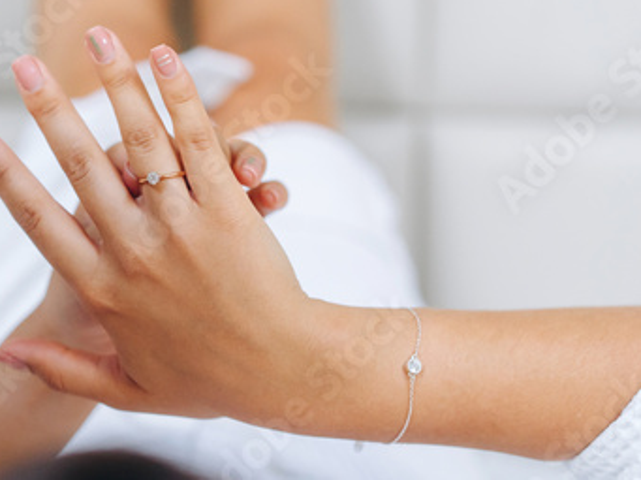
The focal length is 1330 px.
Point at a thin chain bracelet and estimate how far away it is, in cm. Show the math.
Location: (412, 373)
Edge pixels: (399, 441), (418, 315)
Apparent size = sqrt((418 - 399)^2 + (441 - 315)^2) = 127 px
Real size: about 5.6 cm
Depth = focal length * real size / apparent size = 1330 * 5.6 / 127 = 58.6 cm
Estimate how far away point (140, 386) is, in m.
0.59
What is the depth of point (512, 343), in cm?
59.5
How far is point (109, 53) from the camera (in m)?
0.52
